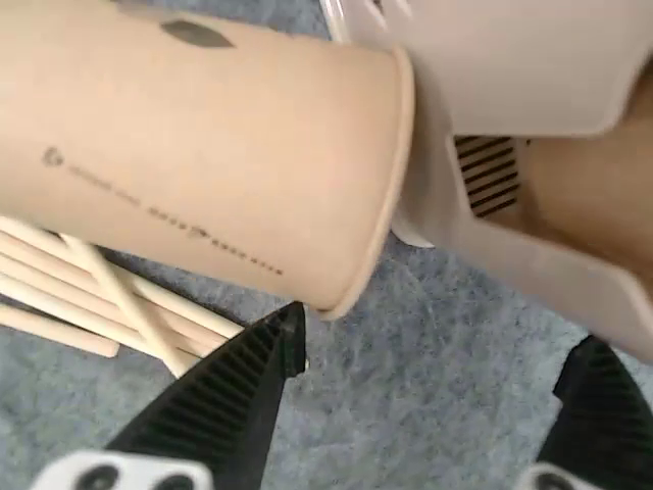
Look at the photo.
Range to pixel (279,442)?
195 mm from the camera.
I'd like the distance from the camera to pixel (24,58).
Somewhere near 88 mm.
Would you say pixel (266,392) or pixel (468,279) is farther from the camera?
Pixel (468,279).
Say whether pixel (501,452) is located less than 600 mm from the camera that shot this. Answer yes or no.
Yes.
